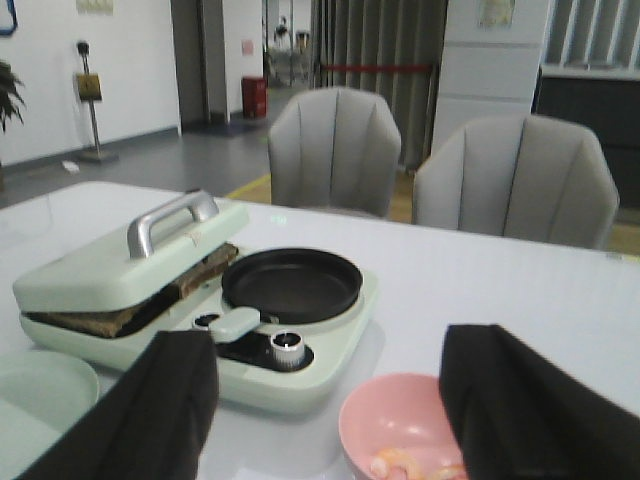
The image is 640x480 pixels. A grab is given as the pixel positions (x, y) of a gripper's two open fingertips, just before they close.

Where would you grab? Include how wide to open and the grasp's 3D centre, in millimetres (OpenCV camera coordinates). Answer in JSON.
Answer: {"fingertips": [[258, 353], [315, 352]], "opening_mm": 53, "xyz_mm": [-28, 116, 458]}

